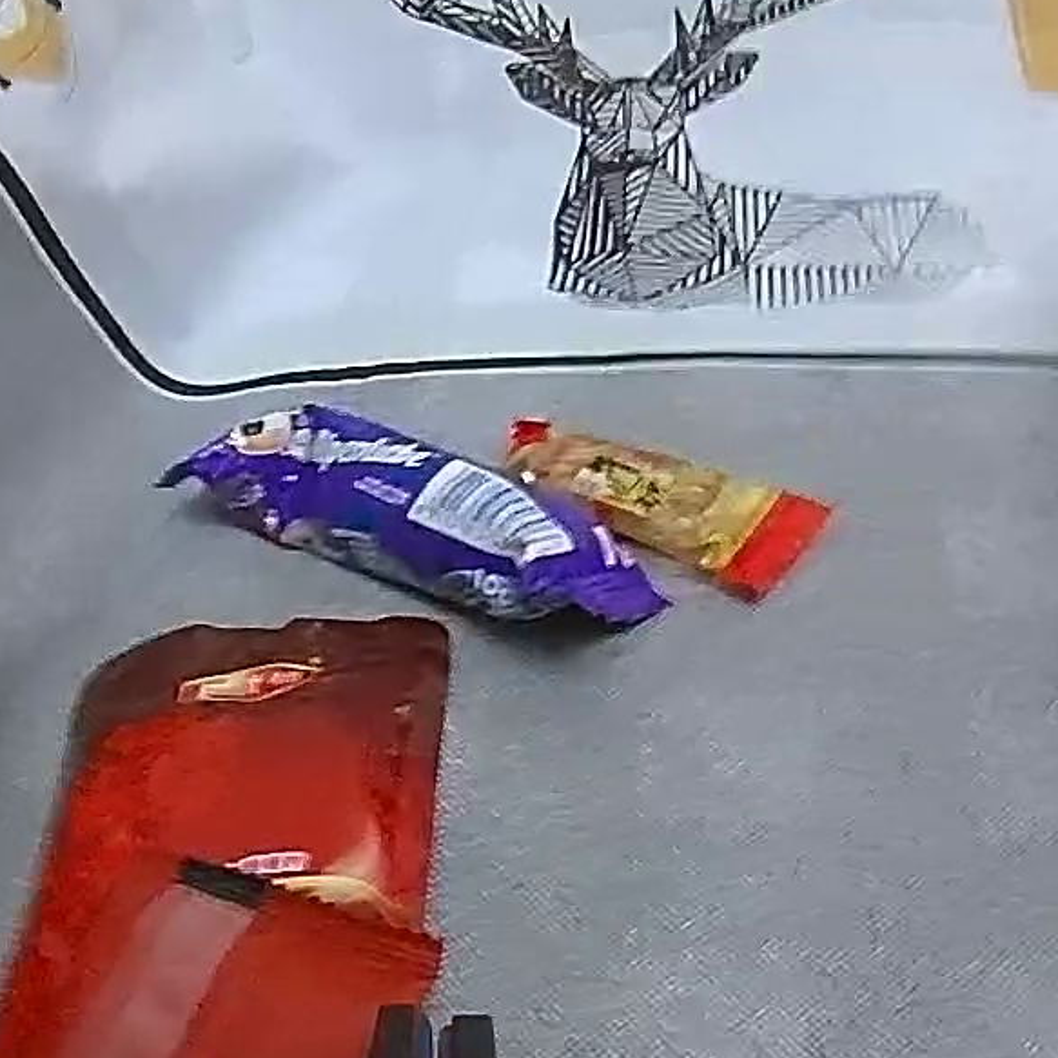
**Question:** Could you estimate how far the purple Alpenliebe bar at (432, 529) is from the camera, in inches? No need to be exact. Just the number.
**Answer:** 10

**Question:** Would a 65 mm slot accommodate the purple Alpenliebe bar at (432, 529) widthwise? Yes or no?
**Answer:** yes

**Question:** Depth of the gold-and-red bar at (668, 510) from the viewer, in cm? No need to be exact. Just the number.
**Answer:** 26

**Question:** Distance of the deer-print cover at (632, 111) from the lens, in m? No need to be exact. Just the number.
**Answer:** 0.39

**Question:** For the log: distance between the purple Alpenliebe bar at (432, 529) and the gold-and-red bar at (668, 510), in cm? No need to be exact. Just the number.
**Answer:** 5

